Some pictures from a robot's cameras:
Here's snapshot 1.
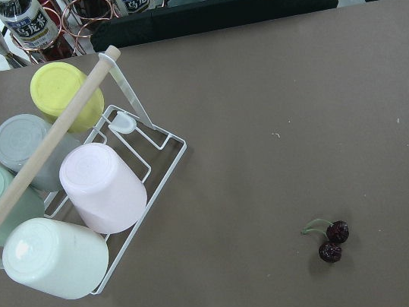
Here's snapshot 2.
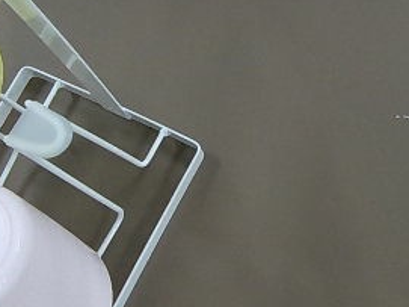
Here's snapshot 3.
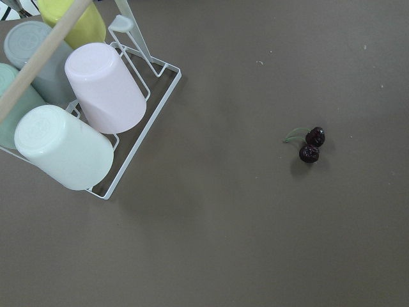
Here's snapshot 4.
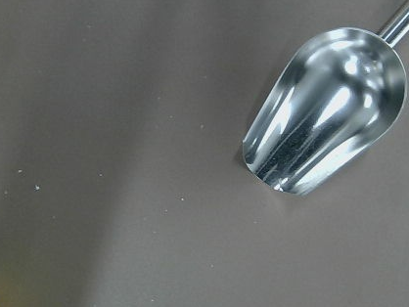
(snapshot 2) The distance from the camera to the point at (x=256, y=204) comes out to 415 mm.
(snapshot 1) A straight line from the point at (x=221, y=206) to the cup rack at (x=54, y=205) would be 226 mm long.
